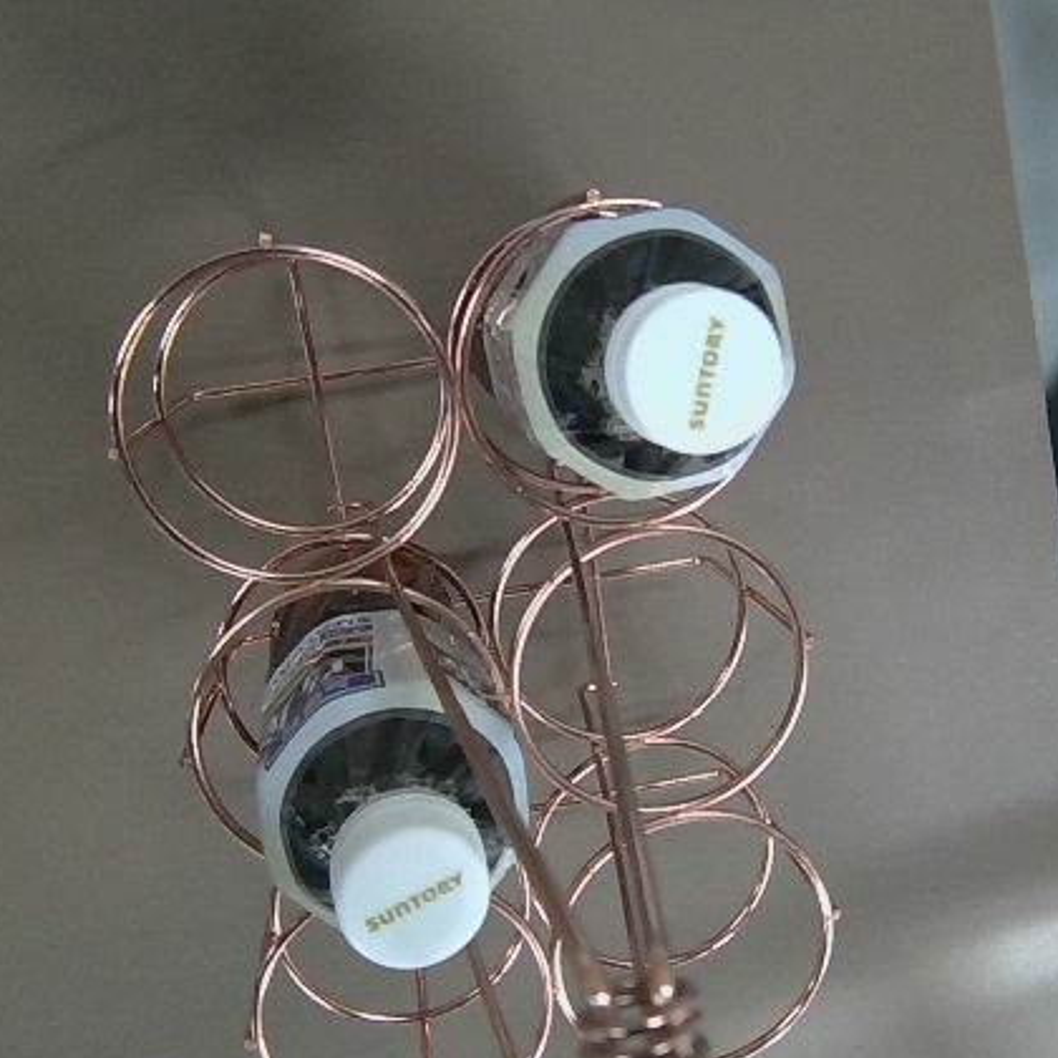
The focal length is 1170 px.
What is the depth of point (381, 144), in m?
0.398
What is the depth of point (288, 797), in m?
0.268
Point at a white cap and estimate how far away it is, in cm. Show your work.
Pixel: (696, 371)
Opposite edges: (605, 369), (787, 369)
Size in the image = 787 − 605 = 182 px
True size ≈ 3.8 cm
Distance = focal length × true size / size in the image = 1170 × 3.8 / 182 = 24.4 cm
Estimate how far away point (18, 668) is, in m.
0.437
